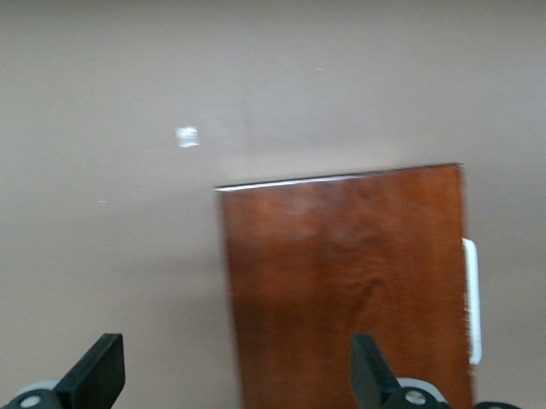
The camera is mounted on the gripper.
Check whether the distance from the camera to pixel x=112, y=10 exceeds 10 inches. (yes/no)
Answer:
Yes.
From the camera's viewpoint, is pixel x=212, y=124 closer in than pixel x=336, y=225? (yes/no)
Answer:
No.
What's the distance to pixel x=324, y=163 from the camera position (inches)? Round it.
Answer:
24 inches.
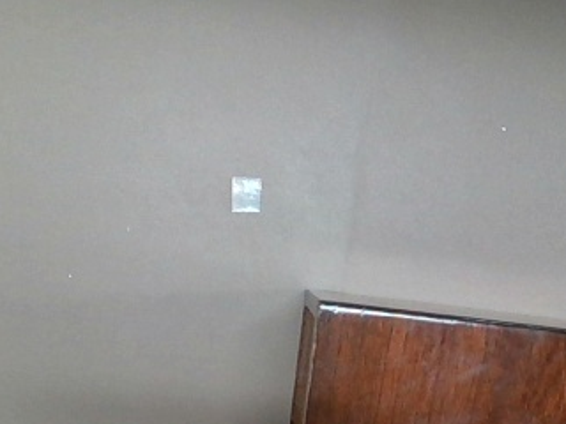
Check whether the distance from the camera to pixel x=96, y=320 exceeds 10 inches. (yes/no)
Answer:
Yes.
What's the distance to pixel x=329, y=306 from the camera position (inches)? Round it.
Answer:
15 inches.
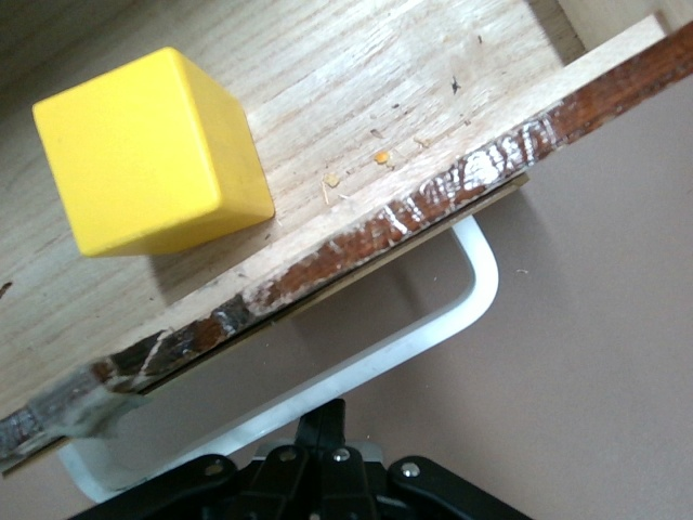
Check whether the distance from the camera to the white handle near x=433, y=337 exceeds 10 inches. (yes/no)
Answer:
No.
What's the distance to the yellow block near x=153, y=152 from the camera position (inches)? Round it.
Answer:
5 inches.
